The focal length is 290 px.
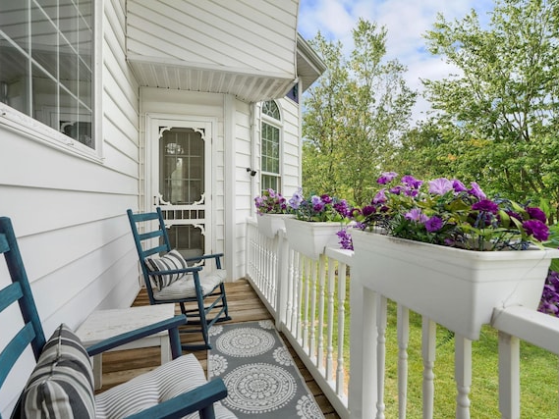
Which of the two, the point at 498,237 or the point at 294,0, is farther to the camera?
the point at 294,0

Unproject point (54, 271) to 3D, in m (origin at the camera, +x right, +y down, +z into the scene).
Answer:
(-1.02, 0.28, 1.30)

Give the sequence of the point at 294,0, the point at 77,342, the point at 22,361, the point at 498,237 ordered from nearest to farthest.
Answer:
the point at 498,237 < the point at 77,342 < the point at 22,361 < the point at 294,0

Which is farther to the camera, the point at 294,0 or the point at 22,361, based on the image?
the point at 294,0

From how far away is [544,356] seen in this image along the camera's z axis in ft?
8.12

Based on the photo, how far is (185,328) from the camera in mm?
2624

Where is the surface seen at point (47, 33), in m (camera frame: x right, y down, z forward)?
(-1.06, -0.80, 1.31)

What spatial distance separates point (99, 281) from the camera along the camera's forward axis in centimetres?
196

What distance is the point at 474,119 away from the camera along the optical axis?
6651mm

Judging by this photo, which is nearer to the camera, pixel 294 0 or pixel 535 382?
pixel 535 382

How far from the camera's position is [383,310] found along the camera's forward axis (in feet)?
3.61

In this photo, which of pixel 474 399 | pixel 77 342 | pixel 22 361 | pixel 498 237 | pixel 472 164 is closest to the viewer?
pixel 498 237

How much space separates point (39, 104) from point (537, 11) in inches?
331

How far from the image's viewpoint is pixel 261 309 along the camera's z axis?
10.1 ft

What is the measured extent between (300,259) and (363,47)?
9554mm

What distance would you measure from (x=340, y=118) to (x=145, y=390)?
9.82 m

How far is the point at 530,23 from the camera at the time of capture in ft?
19.5

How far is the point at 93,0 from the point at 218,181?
2295mm

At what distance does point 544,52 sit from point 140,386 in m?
8.20

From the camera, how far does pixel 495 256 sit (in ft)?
1.95

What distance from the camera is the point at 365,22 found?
921cm

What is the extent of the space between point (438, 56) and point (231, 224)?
7.34 metres

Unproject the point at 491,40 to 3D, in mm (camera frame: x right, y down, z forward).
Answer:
(4613, -3677, 6408)
